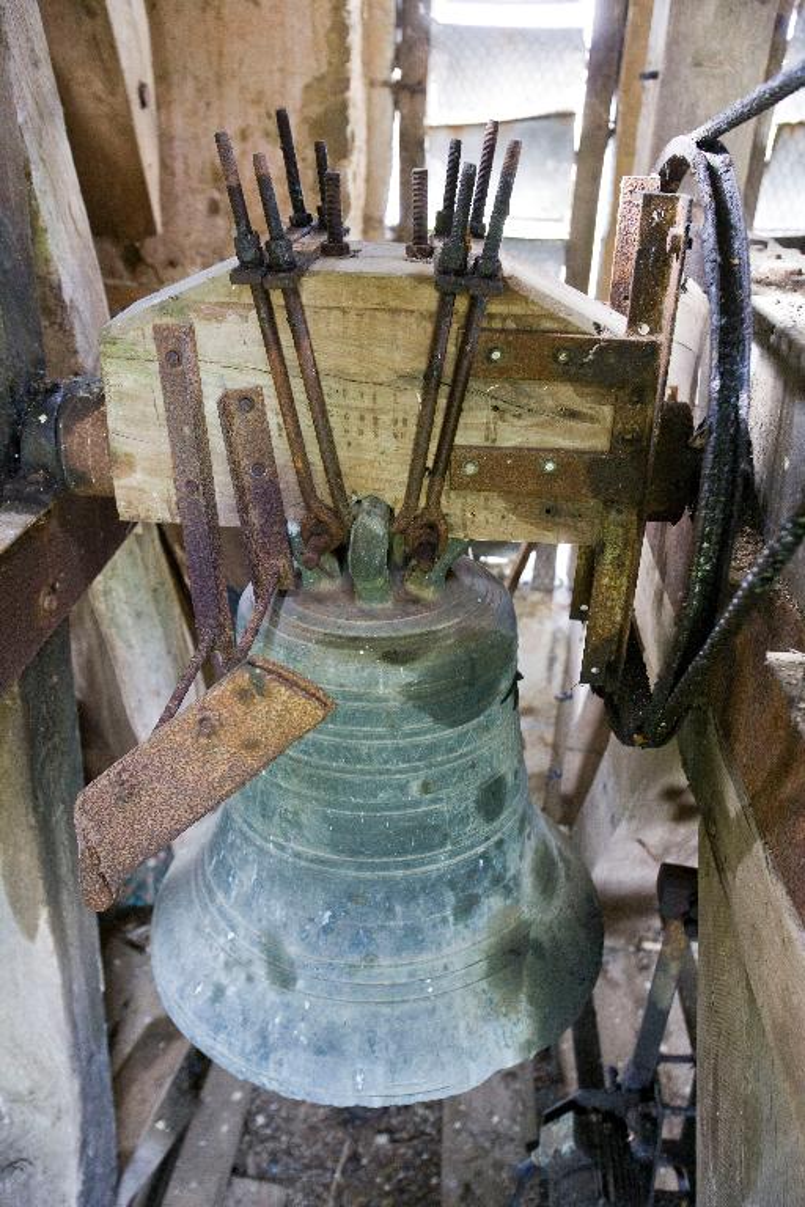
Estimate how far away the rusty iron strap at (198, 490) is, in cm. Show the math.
Endpoints: (172, 321), (218, 653)
True span ≈ 36.3 cm
Span in pixels = √((218 - 172)² + (653 - 321)²) = 335 px
Focal length ≈ 920 px
Depth = focal length × true span / span in pixels = 920 × 36.3 / 335 = 99.7 cm
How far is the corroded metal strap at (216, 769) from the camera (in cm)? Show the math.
Endpoints: (81, 892), (318, 687)
True span ≈ 27.9 cm
Span in pixels = √((318 - 81)² + (892 - 687)²) = 313 px
Depth = focal length × true span / span in pixels = 920 × 27.9 / 313 = 82.0 cm
